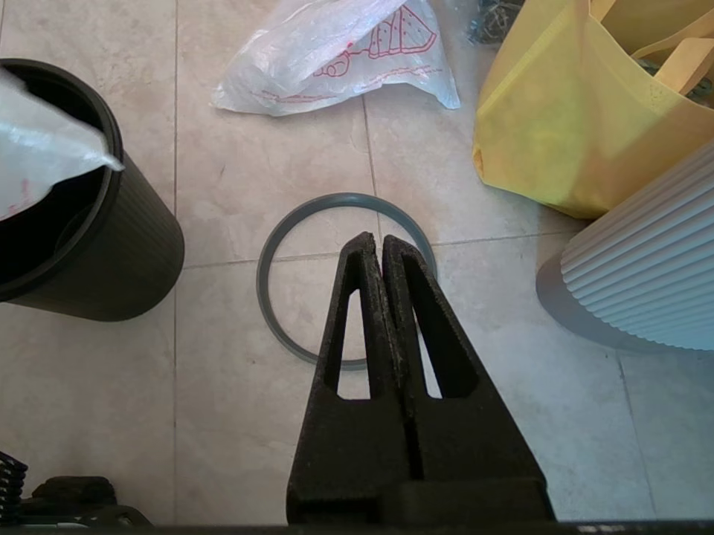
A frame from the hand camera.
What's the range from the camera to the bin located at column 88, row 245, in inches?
around 17.1 in
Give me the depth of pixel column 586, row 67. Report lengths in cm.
around 47.9 cm
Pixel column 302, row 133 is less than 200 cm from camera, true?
yes
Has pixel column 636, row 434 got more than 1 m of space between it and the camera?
no
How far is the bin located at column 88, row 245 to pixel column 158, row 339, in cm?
around 25.6 cm
